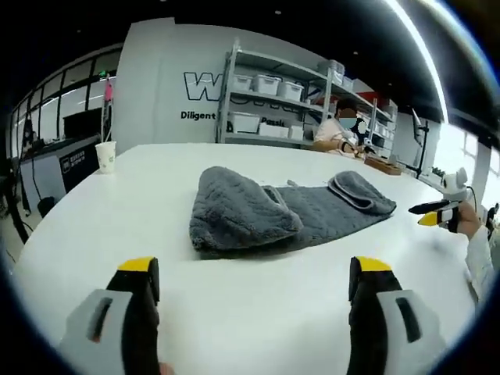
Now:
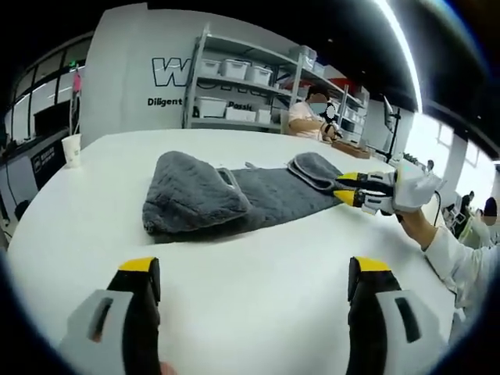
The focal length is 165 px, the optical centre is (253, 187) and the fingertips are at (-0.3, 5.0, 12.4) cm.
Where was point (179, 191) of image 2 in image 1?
[230, 208]
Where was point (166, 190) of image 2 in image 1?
[217, 206]
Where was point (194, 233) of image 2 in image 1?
[244, 250]
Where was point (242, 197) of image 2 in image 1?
[295, 216]
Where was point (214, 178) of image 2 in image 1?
[260, 196]
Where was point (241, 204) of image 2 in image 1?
[293, 223]
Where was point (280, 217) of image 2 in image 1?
[325, 236]
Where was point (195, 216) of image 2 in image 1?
[248, 235]
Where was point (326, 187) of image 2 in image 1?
[366, 207]
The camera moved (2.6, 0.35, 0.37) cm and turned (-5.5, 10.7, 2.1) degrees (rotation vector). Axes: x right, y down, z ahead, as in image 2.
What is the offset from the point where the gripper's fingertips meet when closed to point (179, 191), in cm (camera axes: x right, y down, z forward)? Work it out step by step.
In image 1: (230, 208)
Lens distortion: too large to triangulate
Estimated depth ≈ 18.7 cm
Right of the camera ≈ -9.0 cm
Down from the camera ≈ 0.5 cm
Offset = (right, down, depth) − fingertips = (-9.0, 0.5, 18.7) − (-0.3, 5.0, 12.4) = (-8.7, -4.5, 6.3) cm
Between the fingers? no
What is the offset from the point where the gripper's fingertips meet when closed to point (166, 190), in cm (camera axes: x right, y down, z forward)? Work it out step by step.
In image 1: (217, 206)
Lens distortion: too large to triangulate
Estimated depth ≈ 18.0 cm
Right of the camera ≈ -10.4 cm
Down from the camera ≈ 0.4 cm
Offset = (right, down, depth) − fingertips = (-10.4, 0.4, 18.0) − (-0.3, 5.0, 12.4) = (-10.1, -4.6, 5.6) cm
Between the fingers? no
